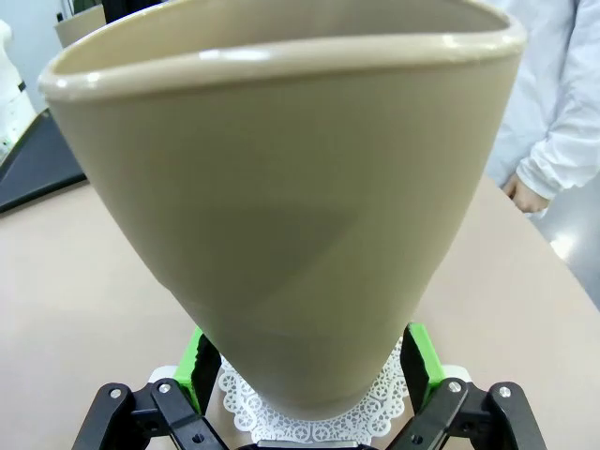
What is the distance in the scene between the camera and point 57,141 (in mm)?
373

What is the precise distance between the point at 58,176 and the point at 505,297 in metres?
0.42

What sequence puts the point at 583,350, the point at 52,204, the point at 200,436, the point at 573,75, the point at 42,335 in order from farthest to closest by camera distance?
the point at 573,75 > the point at 52,204 > the point at 42,335 > the point at 583,350 > the point at 200,436

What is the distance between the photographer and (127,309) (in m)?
0.19

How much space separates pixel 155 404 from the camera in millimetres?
90

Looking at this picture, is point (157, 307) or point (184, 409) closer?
point (184, 409)

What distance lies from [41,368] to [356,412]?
19.6 centimetres

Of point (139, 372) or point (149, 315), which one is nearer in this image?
point (139, 372)

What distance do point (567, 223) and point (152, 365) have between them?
193.9 centimetres

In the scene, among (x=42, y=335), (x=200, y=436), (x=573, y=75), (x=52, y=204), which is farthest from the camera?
(x=573, y=75)

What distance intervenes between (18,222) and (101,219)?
128mm

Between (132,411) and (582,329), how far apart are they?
23.8 cm

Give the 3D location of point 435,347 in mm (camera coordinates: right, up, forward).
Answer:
(71, -58, 165)

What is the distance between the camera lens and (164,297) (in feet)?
0.65

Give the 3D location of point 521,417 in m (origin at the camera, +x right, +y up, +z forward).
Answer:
(0.061, -0.050, 0.071)

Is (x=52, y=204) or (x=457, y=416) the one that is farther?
(x=52, y=204)

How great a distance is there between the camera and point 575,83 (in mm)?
325

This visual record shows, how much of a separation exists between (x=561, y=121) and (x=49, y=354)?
636 millimetres

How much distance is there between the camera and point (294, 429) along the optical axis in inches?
5.59

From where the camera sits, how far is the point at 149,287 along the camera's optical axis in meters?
0.20

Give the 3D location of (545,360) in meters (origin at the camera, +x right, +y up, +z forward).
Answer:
(0.137, -0.069, 0.148)

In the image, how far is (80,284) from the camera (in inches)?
8.24

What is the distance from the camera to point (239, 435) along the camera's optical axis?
0.14 m
